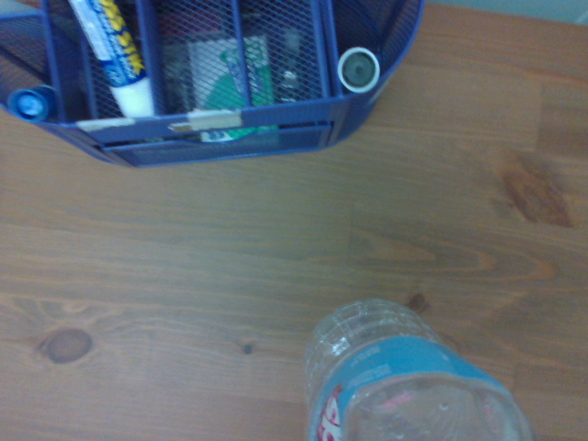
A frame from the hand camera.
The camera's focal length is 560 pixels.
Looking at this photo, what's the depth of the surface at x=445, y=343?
Maybe 36.3cm.
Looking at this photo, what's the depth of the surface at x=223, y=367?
Maybe 35.9cm.
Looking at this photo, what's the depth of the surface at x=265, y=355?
Maybe 35.9cm.
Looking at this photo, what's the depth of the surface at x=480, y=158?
Maybe 36.6cm.
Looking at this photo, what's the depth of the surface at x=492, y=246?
Maybe 36.5cm.
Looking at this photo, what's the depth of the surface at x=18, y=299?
Maybe 35.5cm.
